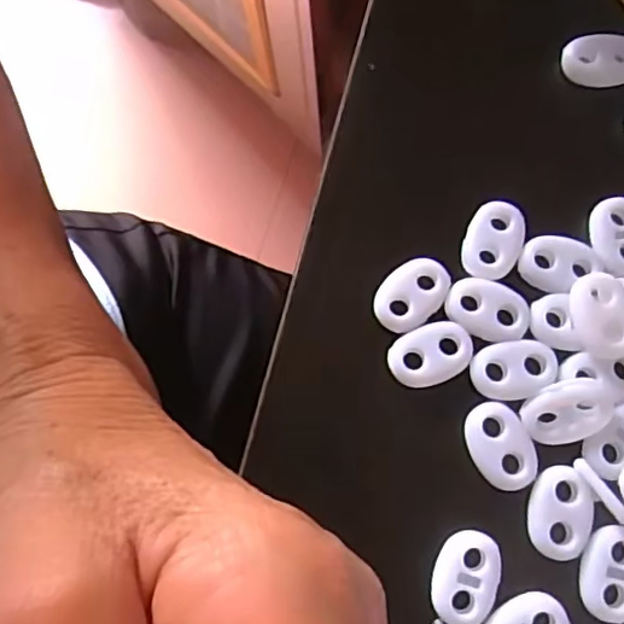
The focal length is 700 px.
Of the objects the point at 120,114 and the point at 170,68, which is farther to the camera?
the point at 120,114

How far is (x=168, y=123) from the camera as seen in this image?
124.6 centimetres

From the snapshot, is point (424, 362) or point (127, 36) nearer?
point (424, 362)

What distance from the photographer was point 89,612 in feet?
0.339

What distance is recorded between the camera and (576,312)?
182mm

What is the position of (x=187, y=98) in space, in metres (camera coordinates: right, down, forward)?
(-0.210, -0.362, 1.182)

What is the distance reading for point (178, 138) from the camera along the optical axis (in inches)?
49.18

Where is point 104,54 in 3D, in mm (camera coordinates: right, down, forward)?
(-362, -449, 1221)

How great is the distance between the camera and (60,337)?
0.159m

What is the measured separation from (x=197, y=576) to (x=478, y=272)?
4.48 inches

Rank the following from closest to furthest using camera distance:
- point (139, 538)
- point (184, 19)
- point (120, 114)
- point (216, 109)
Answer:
point (139, 538) < point (184, 19) < point (216, 109) < point (120, 114)

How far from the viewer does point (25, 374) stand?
0.151 m

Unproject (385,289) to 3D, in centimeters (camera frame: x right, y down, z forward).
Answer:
(2.0, -0.6, 18.7)

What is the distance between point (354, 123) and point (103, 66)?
3.814 ft

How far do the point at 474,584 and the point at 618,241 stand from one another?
9.8cm

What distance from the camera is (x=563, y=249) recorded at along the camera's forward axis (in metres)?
0.189

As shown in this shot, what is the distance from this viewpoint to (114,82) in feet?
4.114

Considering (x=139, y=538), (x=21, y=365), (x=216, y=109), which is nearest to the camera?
(x=139, y=538)

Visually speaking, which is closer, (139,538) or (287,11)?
(139,538)

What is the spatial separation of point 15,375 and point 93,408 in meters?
0.018

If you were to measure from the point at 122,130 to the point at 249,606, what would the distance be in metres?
1.309

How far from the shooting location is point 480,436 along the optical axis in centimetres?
17.9

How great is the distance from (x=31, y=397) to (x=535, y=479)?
12.2 cm
